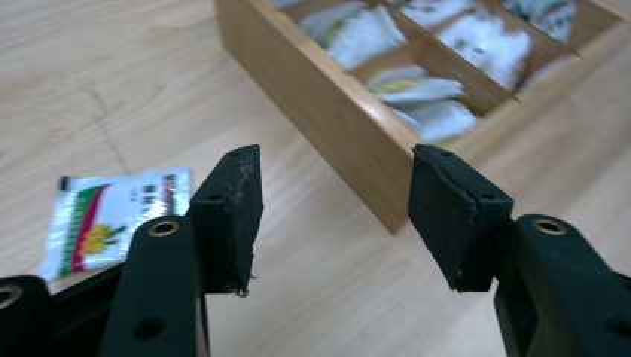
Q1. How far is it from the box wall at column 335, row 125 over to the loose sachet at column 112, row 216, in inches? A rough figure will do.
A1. 6 inches

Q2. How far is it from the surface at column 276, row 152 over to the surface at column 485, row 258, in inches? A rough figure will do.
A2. 7 inches

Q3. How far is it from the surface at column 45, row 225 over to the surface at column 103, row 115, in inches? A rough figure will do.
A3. 4 inches

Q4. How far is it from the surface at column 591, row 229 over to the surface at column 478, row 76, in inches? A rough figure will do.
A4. 6 inches

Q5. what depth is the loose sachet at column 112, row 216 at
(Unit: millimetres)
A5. 196 millimetres

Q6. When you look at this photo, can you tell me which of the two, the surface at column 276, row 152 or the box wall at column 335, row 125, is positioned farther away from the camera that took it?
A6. the surface at column 276, row 152

